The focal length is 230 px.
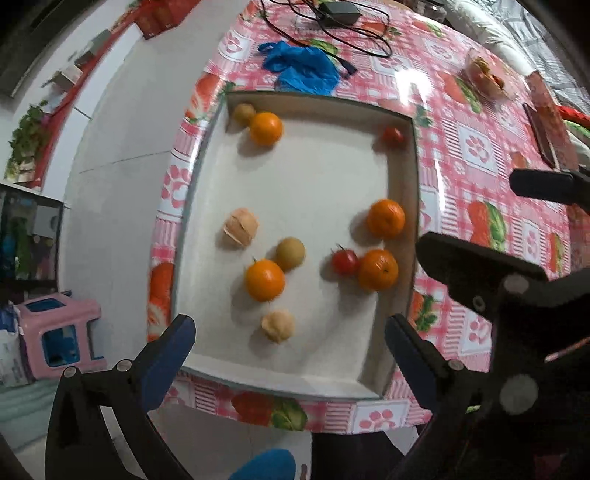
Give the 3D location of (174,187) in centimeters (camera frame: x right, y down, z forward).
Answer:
(-11.7, -6.6, 20.3)

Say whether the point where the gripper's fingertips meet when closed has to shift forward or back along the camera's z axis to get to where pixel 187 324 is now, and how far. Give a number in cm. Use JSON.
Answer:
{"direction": "back", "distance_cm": 3.3}

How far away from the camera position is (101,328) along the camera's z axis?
0.78 metres

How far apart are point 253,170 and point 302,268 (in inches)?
4.36

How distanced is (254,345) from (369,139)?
247mm

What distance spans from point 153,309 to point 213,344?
70 mm

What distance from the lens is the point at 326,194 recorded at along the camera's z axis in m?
0.21

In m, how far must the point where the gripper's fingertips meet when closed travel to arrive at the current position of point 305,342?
0.09

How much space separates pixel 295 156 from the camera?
0.22m

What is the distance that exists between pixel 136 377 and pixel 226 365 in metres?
0.16

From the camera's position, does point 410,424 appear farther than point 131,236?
No

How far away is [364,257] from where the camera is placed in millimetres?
187

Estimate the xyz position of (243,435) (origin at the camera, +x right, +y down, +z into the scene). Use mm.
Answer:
(-199, 784, 722)

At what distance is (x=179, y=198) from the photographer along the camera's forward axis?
0.21 metres

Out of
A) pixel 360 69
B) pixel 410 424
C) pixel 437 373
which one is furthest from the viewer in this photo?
pixel 360 69

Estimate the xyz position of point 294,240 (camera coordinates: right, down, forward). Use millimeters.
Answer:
(4, -10, 193)

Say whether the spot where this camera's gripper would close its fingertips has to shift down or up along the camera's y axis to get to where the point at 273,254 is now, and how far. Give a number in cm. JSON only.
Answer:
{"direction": "up", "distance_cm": 3.2}

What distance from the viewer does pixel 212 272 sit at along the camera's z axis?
0.702 feet

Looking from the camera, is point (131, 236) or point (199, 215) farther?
point (131, 236)

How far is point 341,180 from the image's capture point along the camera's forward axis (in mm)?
215

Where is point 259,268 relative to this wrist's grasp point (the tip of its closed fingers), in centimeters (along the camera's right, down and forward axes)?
(-2.5, -2.1, 5.3)

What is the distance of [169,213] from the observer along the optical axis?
0.660 ft

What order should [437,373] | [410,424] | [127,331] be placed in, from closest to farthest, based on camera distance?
[437,373], [410,424], [127,331]

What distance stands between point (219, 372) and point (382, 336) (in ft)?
0.54

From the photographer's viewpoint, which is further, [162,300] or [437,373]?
[162,300]

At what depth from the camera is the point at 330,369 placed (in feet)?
0.66

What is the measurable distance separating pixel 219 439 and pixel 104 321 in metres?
0.78
